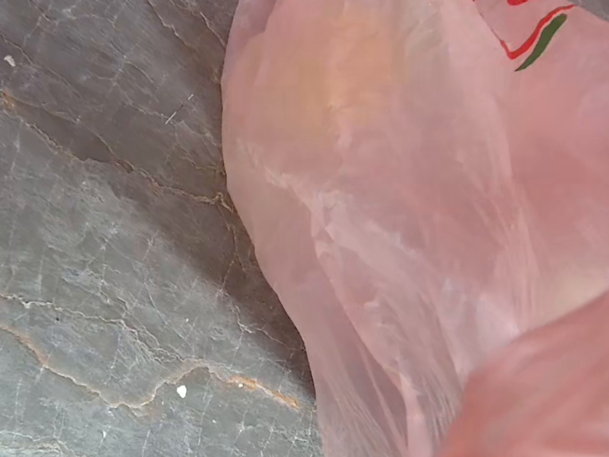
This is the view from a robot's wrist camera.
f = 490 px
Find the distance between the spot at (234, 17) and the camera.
I'd estimate 31.4 cm.
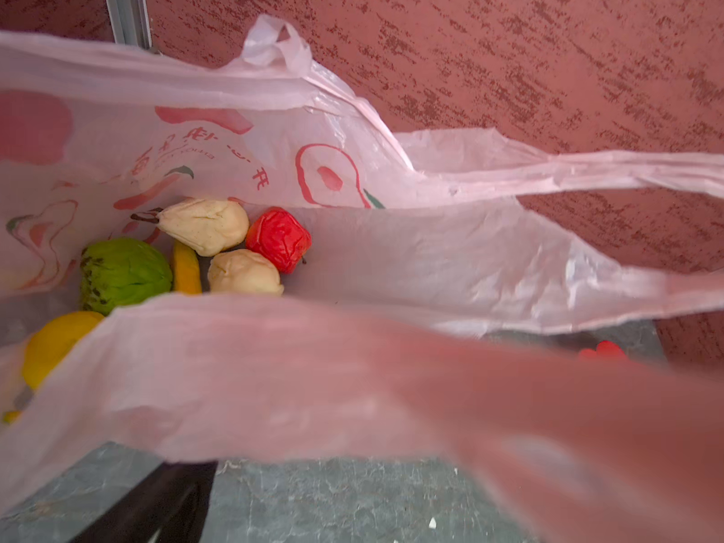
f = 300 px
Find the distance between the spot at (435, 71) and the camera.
I'd estimate 44.1 cm.
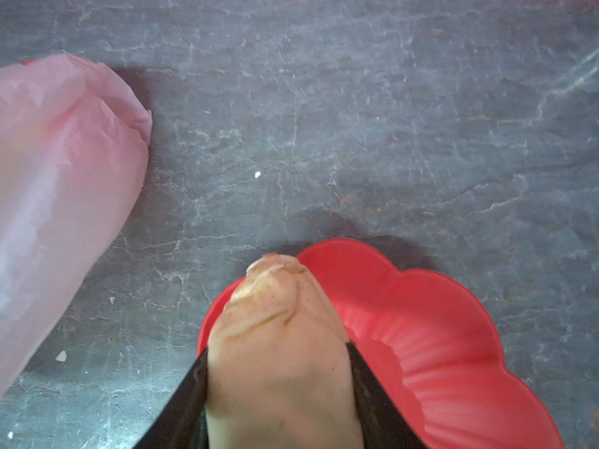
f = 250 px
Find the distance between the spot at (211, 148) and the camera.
I'd estimate 27.4 cm.
